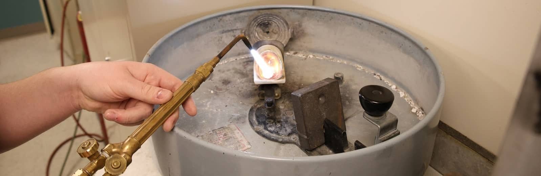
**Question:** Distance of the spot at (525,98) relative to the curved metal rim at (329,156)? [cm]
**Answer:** Approx. 42.9 centimeters.

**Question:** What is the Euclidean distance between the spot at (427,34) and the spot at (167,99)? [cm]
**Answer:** Approx. 67.4 centimeters.

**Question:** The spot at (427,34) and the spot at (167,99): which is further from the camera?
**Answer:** The spot at (427,34).

